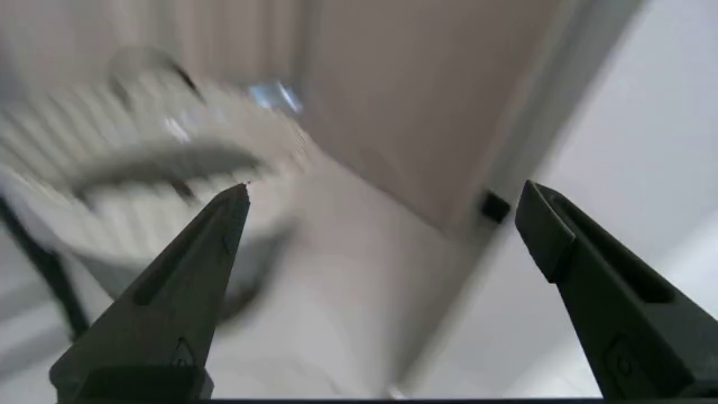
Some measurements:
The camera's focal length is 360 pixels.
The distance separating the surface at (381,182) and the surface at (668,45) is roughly 41.0in.
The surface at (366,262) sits 41.7in from the camera.
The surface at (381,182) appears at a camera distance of 51.8in.
